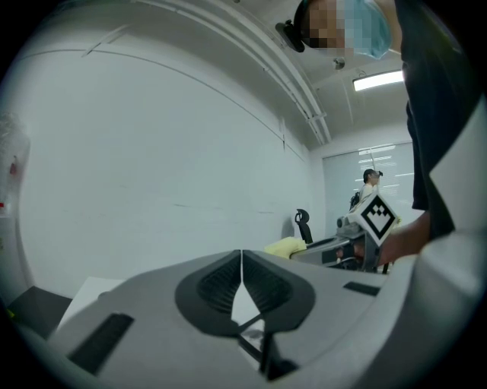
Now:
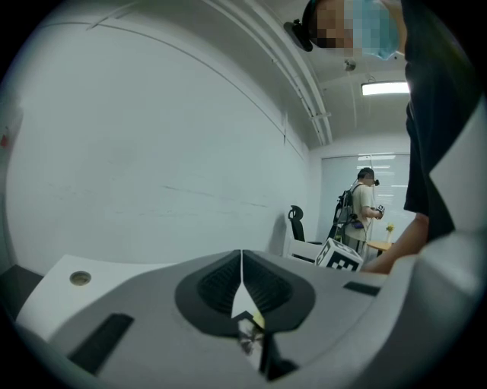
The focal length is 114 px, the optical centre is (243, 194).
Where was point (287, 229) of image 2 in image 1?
[295, 232]
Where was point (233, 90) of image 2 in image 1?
[229, 104]
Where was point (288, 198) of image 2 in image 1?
[293, 202]
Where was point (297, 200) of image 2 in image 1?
[302, 203]
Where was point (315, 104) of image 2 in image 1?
[310, 106]
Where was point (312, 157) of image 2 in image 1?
[312, 158]
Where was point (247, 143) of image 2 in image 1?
[248, 154]
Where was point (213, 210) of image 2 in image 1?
[222, 221]
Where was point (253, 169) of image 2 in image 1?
[256, 179]
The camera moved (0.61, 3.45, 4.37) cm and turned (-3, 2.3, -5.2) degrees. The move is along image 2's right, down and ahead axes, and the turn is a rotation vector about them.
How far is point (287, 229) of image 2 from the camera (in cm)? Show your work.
Same point in image 1: (295, 232)
Lens distortion: small
Corrected for the turn = (295, 232) rotated by (3, -2.3, 5.2) degrees = (286, 229)
Shift in x = 286 - 287 = -1 px, too small to triangulate
Estimated depth: about 168.0 cm
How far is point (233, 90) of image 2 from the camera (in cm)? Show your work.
Same point in image 1: (229, 104)
Lens distortion: too large to triangulate
Estimated depth: about 88.9 cm
